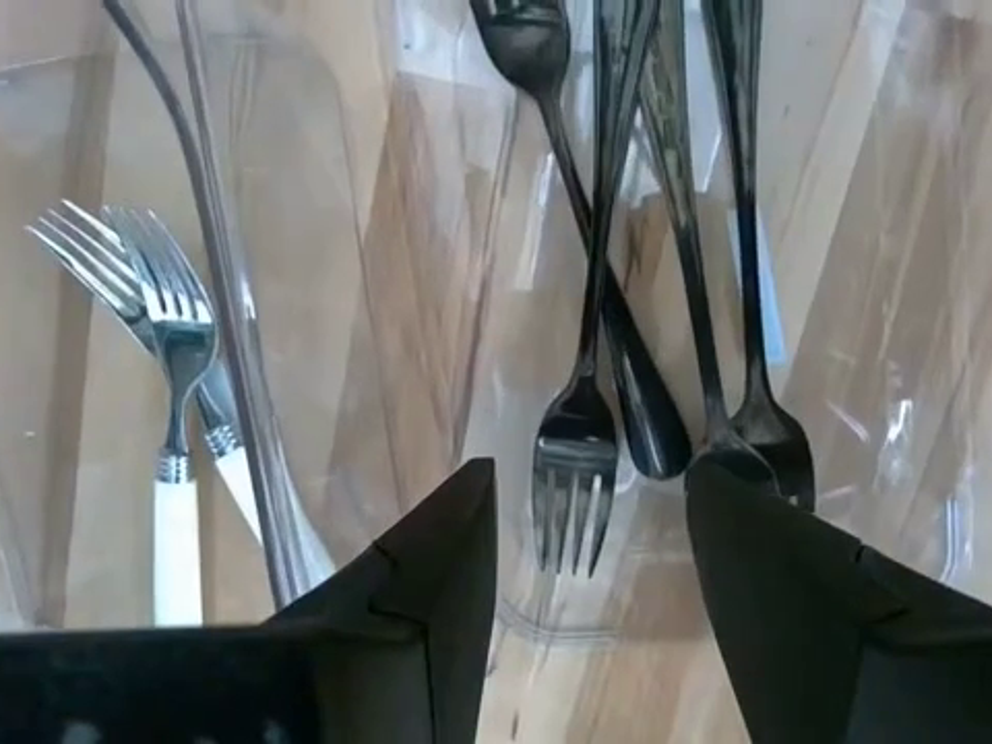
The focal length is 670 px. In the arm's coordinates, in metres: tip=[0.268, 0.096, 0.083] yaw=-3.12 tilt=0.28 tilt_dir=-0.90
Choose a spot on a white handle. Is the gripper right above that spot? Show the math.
White handle: at (176, 554)
Spot straight below the gripper: (635, 393)
Error right in the image ≈ -0.157 m
Error up in the image ≈ -0.062 m
Image right, in the arm's axes = (cos(yaw), sin(yaw)) = (cos(-3.12), sin(-3.12)) = (-1.000, -0.022)
Image up, in the arm's axes = (-sin(yaw), cos(yaw)) = (0.022, -1.000)
Move = error right * image right + error up * image up = -0.157 * (-1.000, -0.022) + (-0.062) * (0.022, -1.000) = (0.156, 0.065) m
New position = tip + move = (0.268, 0.096) + (0.156, 0.065) = (0.424, 0.161) m
Length of the move = sqrt(0.156^2 + 0.065^2) = 0.169 m
Lined up (within 0.02 m)? 0.169 >= 0.02, so no
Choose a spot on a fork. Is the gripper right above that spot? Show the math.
Fork: at (577, 451)
Spot straight below the gripper: (635, 393)
Error right in the image ≈ -0.016 m
Error up in the image ≈ -0.017 m
Image right, in the arm's axes = (cos(yaw), sin(yaw)) = (cos(-3.12), sin(-3.12)) = (-1.000, -0.022)
Image up, in the arm's axes = (-sin(yaw), cos(yaw)) = (0.022, -1.000)
Move = error right * image right + error up * image up = -0.016 * (-1.000, -0.022) + (-0.017) * (0.022, -1.000) = (0.016, 0.017) m
New position = tip + move = (0.268, 0.096) + (0.016, 0.017) = (0.284, 0.113) m
Length of the move = sqrt(0.016^2 + 0.017^2) = 0.023 m
Lined up (within 0.02 m)? 0.023 >= 0.02, so no
